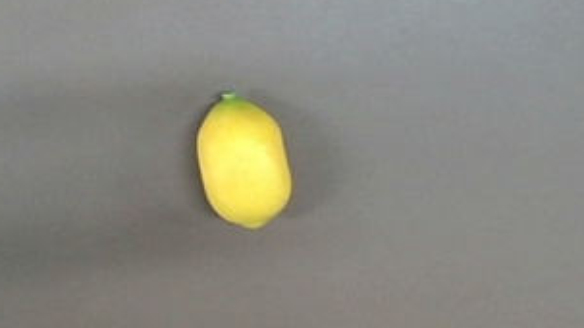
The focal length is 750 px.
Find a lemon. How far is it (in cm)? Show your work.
Location: (239, 149)
Edge pixels: (227, 92), (257, 226)
Apparent span = √((257 - 227)² + (226 - 92)²) = 137 px
Actual span ≈ 9.5 cm
Distance = focal length · actual span / apparent span = 750 · 9.5 / 137 = 52.0 cm
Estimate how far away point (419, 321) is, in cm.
57.0
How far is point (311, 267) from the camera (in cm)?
56.2
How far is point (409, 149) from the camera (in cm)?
54.4
